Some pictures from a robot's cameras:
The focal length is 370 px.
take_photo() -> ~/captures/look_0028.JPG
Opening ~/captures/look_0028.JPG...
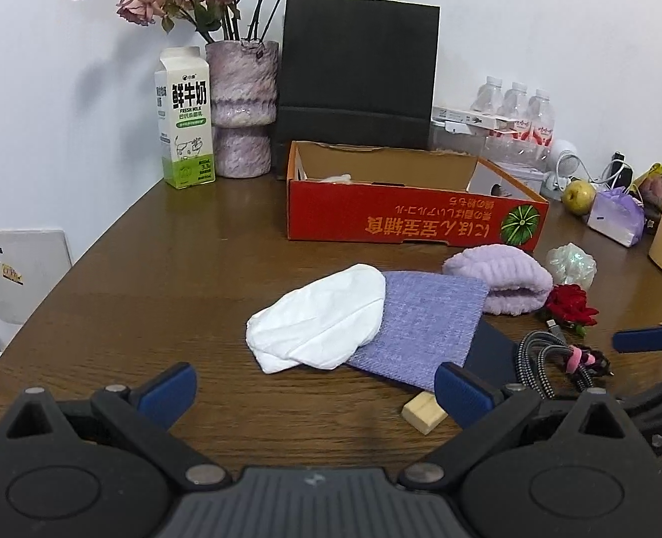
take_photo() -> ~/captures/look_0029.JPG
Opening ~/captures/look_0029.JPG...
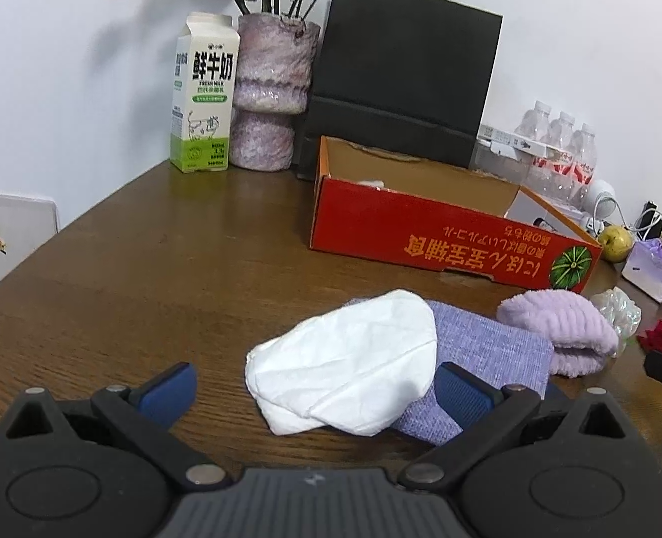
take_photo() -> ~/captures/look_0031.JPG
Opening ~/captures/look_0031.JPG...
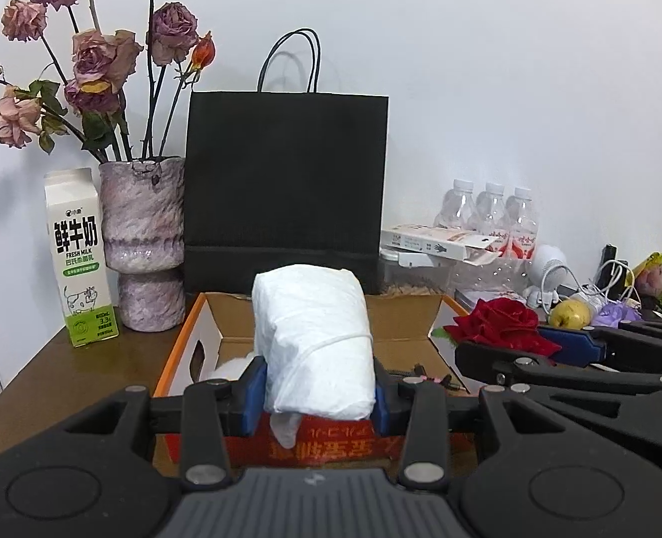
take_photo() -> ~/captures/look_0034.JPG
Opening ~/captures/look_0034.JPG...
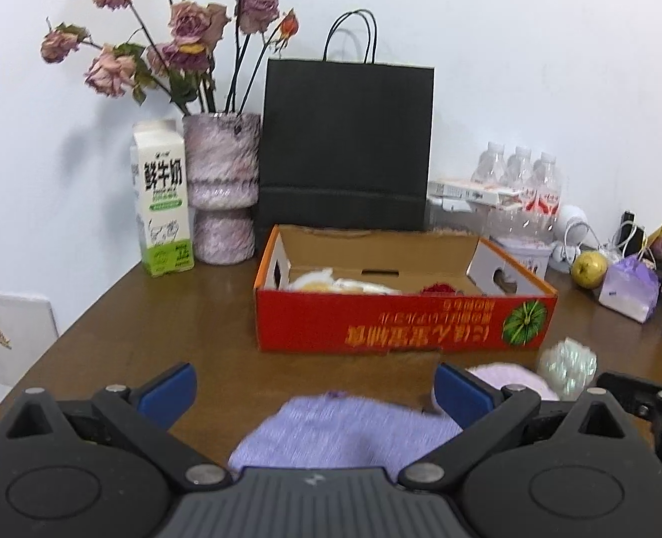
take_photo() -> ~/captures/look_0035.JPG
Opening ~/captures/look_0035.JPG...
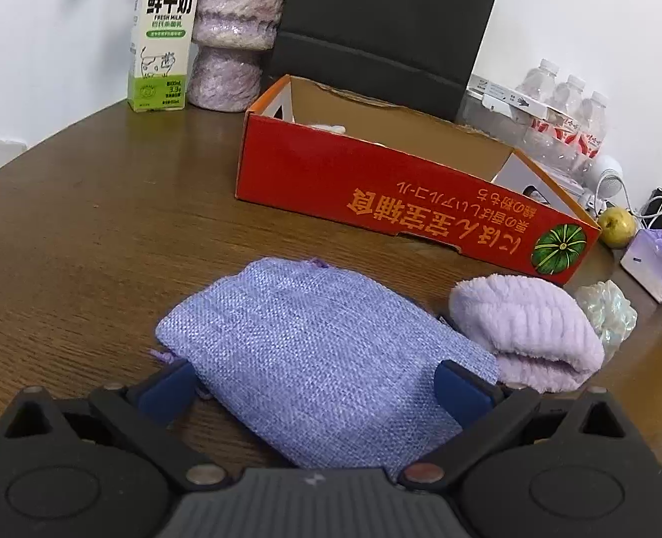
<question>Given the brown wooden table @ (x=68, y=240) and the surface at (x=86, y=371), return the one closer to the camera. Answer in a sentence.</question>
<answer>Of the brown wooden table @ (x=68, y=240) and the surface at (x=86, y=371), nearest the camera position is the surface at (x=86, y=371).</answer>
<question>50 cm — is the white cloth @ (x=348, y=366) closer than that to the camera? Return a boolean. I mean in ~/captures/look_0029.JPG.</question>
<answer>true</answer>
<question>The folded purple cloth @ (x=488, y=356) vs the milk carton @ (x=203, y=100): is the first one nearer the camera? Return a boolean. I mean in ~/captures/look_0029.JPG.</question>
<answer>true</answer>
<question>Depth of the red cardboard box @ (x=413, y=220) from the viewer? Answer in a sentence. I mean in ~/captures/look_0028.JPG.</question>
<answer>The camera depth at the red cardboard box @ (x=413, y=220) is 41.8 cm.</answer>
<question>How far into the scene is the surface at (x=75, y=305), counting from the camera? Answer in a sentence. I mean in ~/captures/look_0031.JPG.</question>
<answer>The photo places the surface at (x=75, y=305) at a depth of 40.7 cm.</answer>
